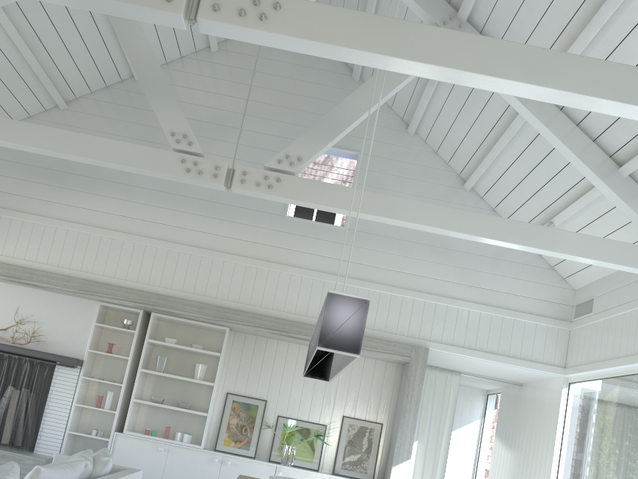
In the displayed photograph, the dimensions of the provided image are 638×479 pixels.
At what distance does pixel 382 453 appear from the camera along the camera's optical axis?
754cm

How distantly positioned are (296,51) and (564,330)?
5.65 meters

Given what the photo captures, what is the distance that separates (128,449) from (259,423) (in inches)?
60.5

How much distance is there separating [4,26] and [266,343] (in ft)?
14.1

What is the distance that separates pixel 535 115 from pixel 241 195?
3.55 meters

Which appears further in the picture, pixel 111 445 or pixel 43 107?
pixel 43 107

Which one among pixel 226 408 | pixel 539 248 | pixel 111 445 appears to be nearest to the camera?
pixel 539 248

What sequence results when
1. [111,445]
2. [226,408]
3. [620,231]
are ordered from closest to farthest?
[620,231] < [111,445] < [226,408]

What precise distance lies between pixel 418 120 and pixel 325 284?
2.22 m

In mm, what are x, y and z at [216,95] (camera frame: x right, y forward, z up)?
(-1281, 8311, 1774)

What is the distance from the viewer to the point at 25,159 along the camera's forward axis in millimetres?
7935

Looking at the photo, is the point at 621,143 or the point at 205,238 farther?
the point at 205,238

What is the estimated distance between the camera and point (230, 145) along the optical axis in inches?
320

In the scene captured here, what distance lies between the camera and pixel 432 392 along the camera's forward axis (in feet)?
28.7

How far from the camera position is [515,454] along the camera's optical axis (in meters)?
8.50

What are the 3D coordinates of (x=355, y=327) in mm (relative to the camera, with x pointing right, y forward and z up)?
(169, 2952, -402)

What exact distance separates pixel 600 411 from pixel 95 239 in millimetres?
5983

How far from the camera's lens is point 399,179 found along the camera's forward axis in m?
8.14

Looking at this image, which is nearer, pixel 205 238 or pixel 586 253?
pixel 586 253

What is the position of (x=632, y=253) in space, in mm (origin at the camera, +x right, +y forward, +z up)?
(2660, 5607, -123)

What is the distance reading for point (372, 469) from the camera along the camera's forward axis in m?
7.44

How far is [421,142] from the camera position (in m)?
8.30

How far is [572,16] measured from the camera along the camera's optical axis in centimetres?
520
